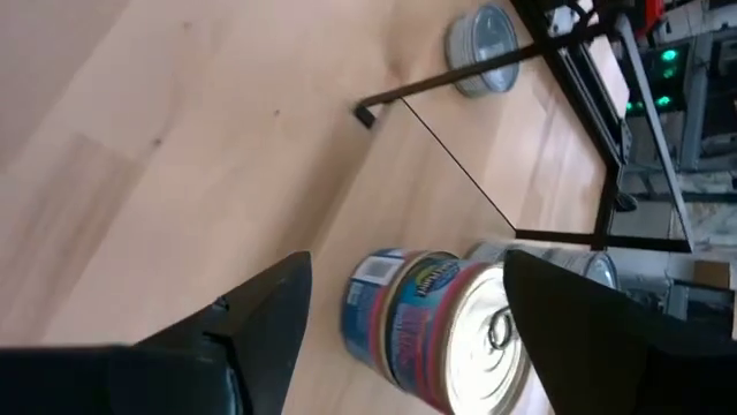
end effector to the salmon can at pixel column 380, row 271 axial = 10.1 cm
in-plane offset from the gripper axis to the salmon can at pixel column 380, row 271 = 0.4 cm to the left / 5.8 cm down
